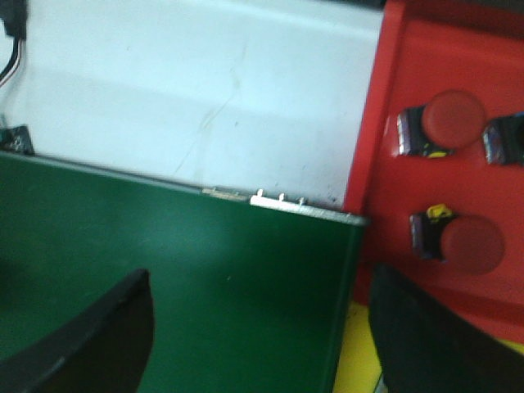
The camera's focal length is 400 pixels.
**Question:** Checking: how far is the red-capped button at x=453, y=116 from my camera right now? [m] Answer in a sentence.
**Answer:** The camera sees the red-capped button at x=453, y=116 at a depth of 0.248 m.

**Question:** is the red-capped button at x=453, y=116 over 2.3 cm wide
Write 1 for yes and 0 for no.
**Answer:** 1

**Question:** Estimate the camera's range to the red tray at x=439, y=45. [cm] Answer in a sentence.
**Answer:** The red tray at x=439, y=45 has a depth from the camera of 32.4 cm.

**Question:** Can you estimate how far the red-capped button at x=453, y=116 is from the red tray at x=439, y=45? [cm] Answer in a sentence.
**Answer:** The vector from the red tray at x=439, y=45 to the red-capped button at x=453, y=116 has a length of 10.5 cm.

